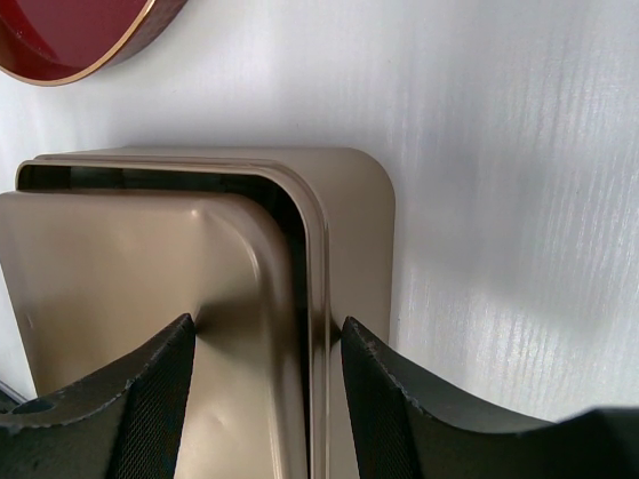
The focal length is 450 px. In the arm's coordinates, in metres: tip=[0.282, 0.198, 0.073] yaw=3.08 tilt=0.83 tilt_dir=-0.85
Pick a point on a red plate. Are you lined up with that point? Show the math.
Red plate: pixel (48, 42)
Where the gripper would land if lowered vertically: (266, 327)
Gap right in the picture ≈ -0.207 m
Gap up in the picture ≈ 0.110 m
Picture right, in the arm's axes = (cos(yaw), sin(yaw)) = (cos(3.08), sin(3.08)) = (-0.998, 0.062)
Picture up, in the arm's axes = (-sin(yaw), cos(yaw)) = (-0.062, -0.998)
Move = gap right × picture right + gap up × picture up = -0.207 × (-0.998, 0.062) + 0.110 × (-0.062, -0.998) = (0.200, -0.123) m
Goal = tip + move = (0.282, 0.198) + (0.200, -0.123) = (0.482, 0.075) m
Distance to move = √(0.200² + (-0.123)²) = 0.235 m
Lined up (within 0.02 m)? 0.235 ≥ 0.02, so no
